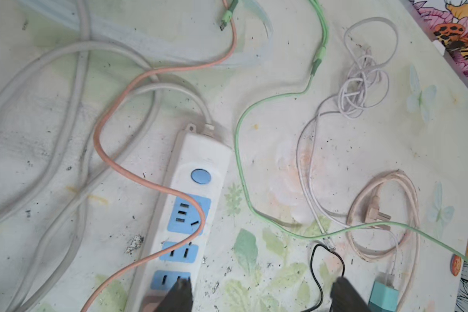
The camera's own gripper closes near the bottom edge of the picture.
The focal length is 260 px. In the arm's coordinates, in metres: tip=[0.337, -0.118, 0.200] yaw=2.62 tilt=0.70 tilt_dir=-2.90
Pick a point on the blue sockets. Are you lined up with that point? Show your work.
Blue sockets: at (184, 214)
Spot straight below the gripper: (165, 208)
Error right in the image ≈ 0.018 m
Error up in the image ≈ -0.008 m
Image right, in the arm's axes = (cos(yaw), sin(yaw)) = (cos(2.62), sin(2.62)) = (-0.867, 0.498)
Image up, in the arm's axes = (-sin(yaw), cos(yaw)) = (-0.498, -0.867)
Move = error right × image right + error up × image up = 0.018 × (-0.867, 0.498) + (-0.008) × (-0.498, -0.867) = (-0.012, 0.016) m
Goal = tip + move = (0.337, -0.118) + (-0.012, 0.016) = (0.325, -0.102) m
Distance to move = √((-0.012)² + 0.016²) = 0.02000 m
Lined up (within 0.02 m)? 0.02000 ≥ 0.02, so no
